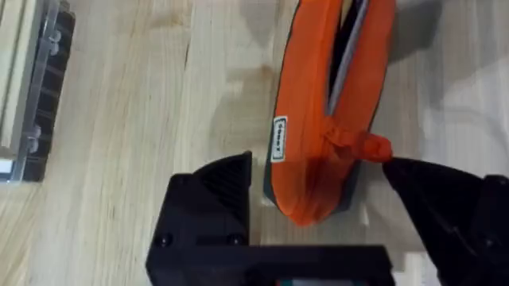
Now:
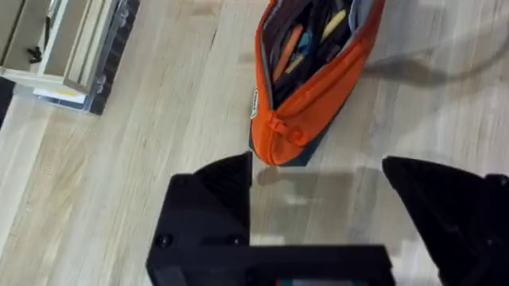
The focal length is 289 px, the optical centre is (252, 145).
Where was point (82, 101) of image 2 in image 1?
[8, 169]
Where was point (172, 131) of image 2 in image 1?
[150, 189]
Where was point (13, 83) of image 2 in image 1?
out of view
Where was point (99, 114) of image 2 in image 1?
[39, 180]
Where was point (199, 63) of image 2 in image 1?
[172, 91]
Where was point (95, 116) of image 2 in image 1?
[34, 184]
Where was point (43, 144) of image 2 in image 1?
out of view
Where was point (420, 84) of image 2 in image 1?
[467, 80]
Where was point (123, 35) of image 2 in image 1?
[58, 66]
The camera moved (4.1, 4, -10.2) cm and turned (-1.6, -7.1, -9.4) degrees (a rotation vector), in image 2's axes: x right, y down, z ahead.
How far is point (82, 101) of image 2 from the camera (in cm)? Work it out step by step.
Match in image 1: (8, 169)
Lens distortion: small
With the camera's turn undone = (8, 169) rotated by (1.6, 7.1, 9.4) degrees = (64, 125)
Parallax in y = 125 − 101 = 24 px
Pixels from centre = 125 − 145 = -20 px
Depth = (focal length × move down − pixels from centre × move ahead) / parallax = (289 × 4 − (-20) × (-10.2)) / 24 = (1156 − 204) / 24 = 952 / 24 = 39.7 cm
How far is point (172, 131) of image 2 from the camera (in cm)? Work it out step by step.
Match in image 1: (150, 189)
Lens distortion: small
With the camera's turn undone = (150, 189) rotated by (1.6, 7.1, 9.4) degrees = (184, 166)
Parallax in y = 166 − 131 = 35 px
Pixels from centre = 166 − 145 = 21 px
Depth = (focal length × move down − pixels from centre × move ahead) / parallax = (289 × 4 − 21 × (-10.2)) / 35 = (1156 − (-214.2)) / 35 = 1370.2 / 35 = 39.1 cm
